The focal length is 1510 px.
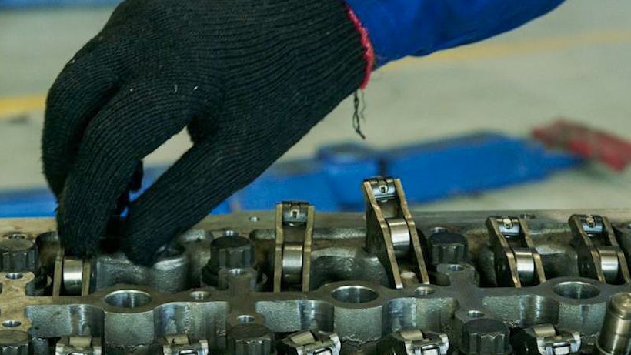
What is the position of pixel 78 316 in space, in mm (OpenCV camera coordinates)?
(-212, 124, 1350)

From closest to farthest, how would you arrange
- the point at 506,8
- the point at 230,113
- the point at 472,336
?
the point at 472,336 < the point at 230,113 < the point at 506,8

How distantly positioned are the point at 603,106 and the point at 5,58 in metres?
2.44

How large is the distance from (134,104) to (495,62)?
5.12m

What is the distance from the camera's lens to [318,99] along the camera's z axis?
5.23 feet

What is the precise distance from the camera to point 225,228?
158cm

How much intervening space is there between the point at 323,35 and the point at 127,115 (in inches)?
10.5

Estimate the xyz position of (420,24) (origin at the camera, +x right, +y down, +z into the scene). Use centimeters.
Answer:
(12, -17, 170)

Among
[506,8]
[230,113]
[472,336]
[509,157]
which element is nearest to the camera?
[472,336]

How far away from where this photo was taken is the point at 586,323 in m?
1.35

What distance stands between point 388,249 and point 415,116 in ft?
13.8

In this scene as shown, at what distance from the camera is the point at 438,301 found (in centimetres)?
137

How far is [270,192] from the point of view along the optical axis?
3216 mm

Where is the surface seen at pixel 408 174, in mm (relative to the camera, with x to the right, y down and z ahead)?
(273, -8, 4458)

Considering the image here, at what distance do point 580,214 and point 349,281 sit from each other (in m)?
0.31

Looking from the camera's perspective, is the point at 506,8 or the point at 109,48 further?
the point at 506,8

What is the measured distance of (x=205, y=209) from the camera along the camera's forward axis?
4.87 feet

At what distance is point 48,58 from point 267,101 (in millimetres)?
4884

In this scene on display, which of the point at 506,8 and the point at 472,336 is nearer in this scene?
the point at 472,336

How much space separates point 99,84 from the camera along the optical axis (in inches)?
58.1

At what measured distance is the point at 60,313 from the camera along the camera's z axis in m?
1.35

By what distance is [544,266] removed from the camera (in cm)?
151
